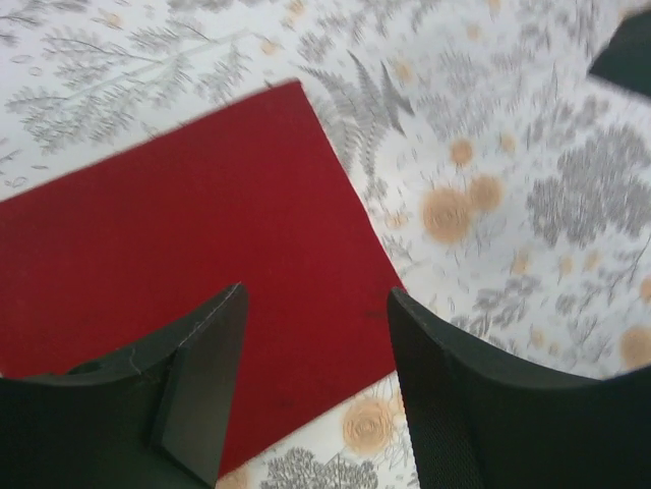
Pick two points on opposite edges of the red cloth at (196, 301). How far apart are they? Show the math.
Real size ≈ 23.6 cm
Edge pixels: (23, 375), (370, 228)
Size in the image = √((370 - 23)² + (375 - 228)²) = 377 px
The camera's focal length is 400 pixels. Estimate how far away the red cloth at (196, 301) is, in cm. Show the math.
Distance = focal length × real size / size in the image = 400 × 23.6 / 377 = 25.0 cm
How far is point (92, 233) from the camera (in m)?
0.24
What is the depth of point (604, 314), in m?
0.35
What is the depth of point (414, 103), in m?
0.32
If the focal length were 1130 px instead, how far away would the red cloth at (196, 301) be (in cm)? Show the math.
Distance = focal length × real size / size in the image = 1130 × 23.6 / 377 = 70.7 cm
